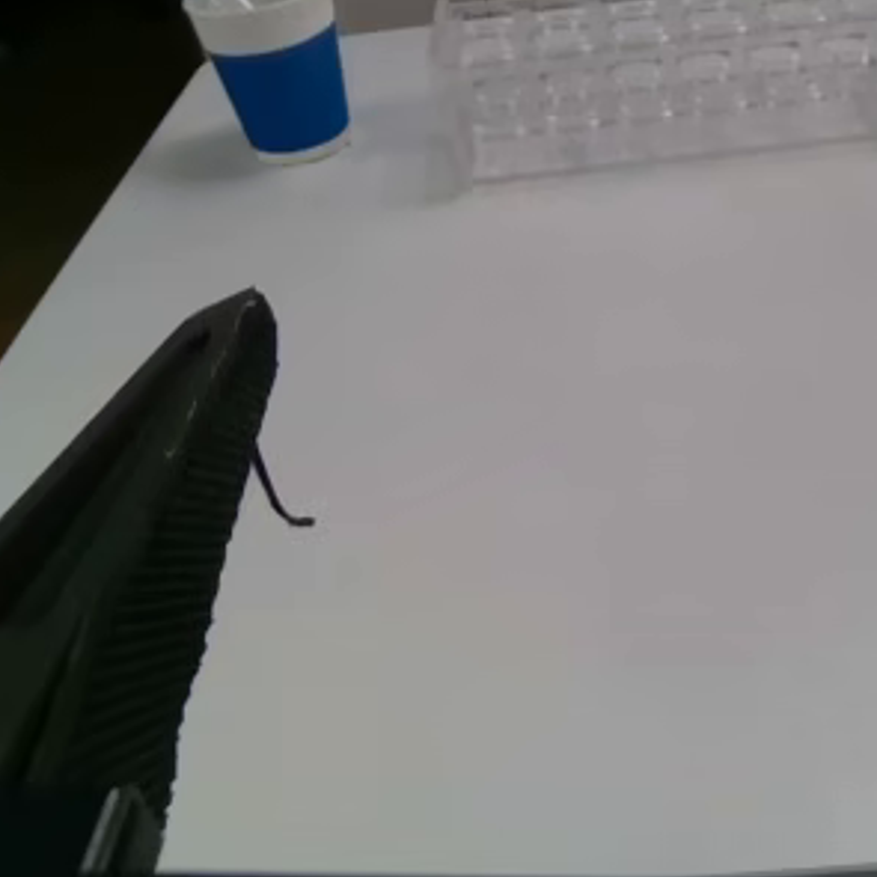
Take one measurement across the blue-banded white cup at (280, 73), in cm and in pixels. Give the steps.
True span ≈ 8.6 cm
Opposite edges: (261, 5), (305, 159)
Span in pixels = √((305 - 261)² + (159 - 5)²) = 160 px
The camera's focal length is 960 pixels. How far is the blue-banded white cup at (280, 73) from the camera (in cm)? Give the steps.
Distance = focal length × true span / span in pixels = 960 × 8.6 / 160 = 51.6 cm
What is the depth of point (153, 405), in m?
0.096
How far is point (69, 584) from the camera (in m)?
0.077
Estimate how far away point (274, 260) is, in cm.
46.7
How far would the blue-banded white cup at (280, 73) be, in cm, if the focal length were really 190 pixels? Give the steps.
Distance = focal length × true span / span in pixels = 190 × 8.6 / 160 = 10.2 cm
